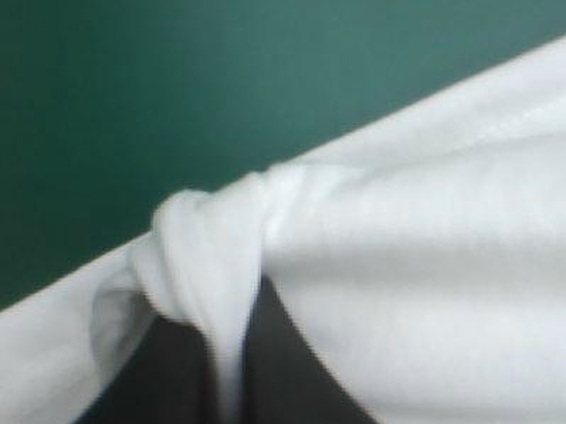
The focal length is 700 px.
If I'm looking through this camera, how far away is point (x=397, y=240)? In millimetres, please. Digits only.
133
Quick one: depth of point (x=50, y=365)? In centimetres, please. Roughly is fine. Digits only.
14
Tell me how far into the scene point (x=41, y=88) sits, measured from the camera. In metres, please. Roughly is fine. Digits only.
0.15
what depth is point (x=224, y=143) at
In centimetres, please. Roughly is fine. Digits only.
15
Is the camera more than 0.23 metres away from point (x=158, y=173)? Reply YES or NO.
NO
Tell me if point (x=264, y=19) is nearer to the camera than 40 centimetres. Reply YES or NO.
YES
